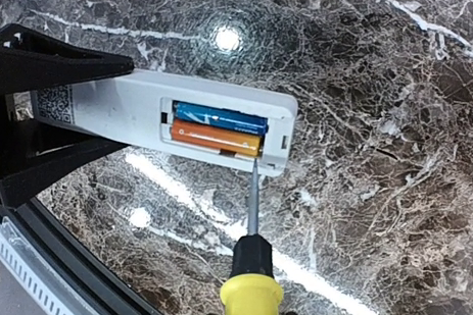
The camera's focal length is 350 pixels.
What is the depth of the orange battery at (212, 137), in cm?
16.7
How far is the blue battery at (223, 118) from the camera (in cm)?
16.0
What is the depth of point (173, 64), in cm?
28.9
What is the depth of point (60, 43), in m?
0.158
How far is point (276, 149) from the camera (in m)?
0.157
